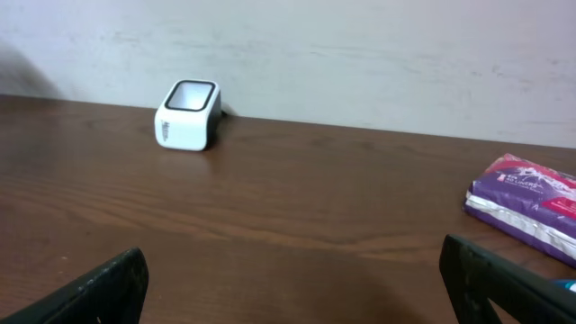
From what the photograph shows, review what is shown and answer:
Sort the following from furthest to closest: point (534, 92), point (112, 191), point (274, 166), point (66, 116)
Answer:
1. point (66, 116)
2. point (534, 92)
3. point (274, 166)
4. point (112, 191)

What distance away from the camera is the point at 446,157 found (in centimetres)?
52.3

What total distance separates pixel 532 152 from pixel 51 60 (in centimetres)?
98.7

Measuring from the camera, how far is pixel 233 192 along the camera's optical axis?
0.40m

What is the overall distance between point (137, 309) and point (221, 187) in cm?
32.2

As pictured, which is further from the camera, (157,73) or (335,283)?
(157,73)

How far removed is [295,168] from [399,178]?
161mm

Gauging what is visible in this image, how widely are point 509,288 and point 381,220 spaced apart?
1.024ft

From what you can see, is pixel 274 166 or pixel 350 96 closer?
pixel 274 166

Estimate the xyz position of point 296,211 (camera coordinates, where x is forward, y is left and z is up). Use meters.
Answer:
(0.373, -0.014, -0.065)

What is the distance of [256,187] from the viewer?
0.41 meters

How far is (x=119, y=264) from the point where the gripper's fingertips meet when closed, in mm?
49

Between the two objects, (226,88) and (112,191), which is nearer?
(112,191)

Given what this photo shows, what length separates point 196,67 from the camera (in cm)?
57.0

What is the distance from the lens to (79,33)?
567 mm

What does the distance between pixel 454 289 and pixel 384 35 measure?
498 mm

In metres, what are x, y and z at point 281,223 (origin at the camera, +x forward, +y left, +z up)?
(0.352, 0.005, -0.076)

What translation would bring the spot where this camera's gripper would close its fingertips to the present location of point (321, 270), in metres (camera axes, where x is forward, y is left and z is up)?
(0.202, -0.037, -0.077)

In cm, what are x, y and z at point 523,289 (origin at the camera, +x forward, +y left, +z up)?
(6.3, -5.1, -2.8)

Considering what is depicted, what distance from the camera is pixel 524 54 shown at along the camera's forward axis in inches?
19.32

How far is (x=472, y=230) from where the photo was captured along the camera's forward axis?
0.36 m

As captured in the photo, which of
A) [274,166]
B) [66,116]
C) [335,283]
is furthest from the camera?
[66,116]

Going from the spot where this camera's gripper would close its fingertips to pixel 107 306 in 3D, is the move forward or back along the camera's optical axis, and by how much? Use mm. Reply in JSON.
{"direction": "back", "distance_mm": 18}

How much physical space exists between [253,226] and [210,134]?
0.21 meters

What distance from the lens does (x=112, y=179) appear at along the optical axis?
1.338 ft

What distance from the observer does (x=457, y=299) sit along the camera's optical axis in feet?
0.28

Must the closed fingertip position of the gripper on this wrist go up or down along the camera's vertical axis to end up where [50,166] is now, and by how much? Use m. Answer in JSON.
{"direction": "up", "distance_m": 0.026}
